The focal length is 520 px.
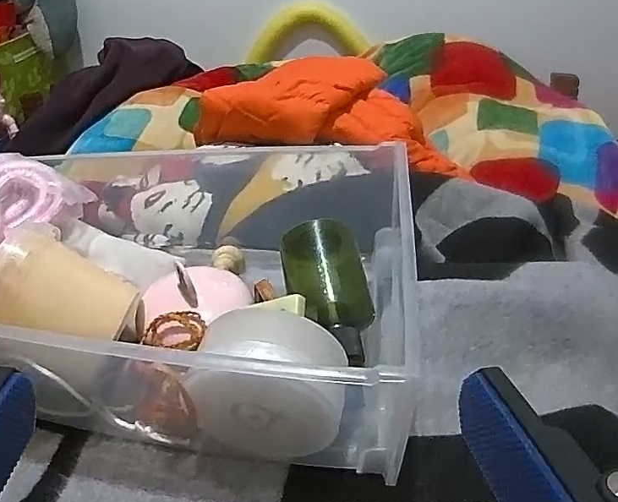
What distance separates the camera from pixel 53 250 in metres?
0.22

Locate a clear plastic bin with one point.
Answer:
(401,259)

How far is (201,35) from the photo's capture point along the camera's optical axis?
175.3 centimetres

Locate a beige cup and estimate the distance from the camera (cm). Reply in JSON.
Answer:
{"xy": [57, 293], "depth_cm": 20.8}

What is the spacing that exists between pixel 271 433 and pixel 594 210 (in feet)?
1.49

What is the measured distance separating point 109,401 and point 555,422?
0.20 metres

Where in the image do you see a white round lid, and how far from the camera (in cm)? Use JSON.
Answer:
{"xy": [270, 402], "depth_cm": 18.7}

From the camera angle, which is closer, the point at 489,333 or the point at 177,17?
the point at 489,333

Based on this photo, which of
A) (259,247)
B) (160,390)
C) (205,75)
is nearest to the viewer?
(160,390)

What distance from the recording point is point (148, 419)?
0.699ft

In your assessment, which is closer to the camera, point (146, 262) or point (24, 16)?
point (146, 262)

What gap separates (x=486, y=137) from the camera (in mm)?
709

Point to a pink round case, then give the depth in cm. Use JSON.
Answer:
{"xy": [205, 289], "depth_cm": 24.9}

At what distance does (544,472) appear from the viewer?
0.07 meters

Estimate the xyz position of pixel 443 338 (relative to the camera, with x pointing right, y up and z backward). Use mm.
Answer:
(72, -46, -270)

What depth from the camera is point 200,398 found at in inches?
7.63

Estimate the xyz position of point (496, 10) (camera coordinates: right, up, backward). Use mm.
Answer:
(663, 802, -1570)

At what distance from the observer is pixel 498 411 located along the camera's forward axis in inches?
3.53

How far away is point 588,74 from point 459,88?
1187 mm

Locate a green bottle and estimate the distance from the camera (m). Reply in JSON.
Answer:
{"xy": [330, 273], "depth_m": 0.252}

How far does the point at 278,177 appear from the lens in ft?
1.00

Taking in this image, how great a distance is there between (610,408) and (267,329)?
18.1 centimetres
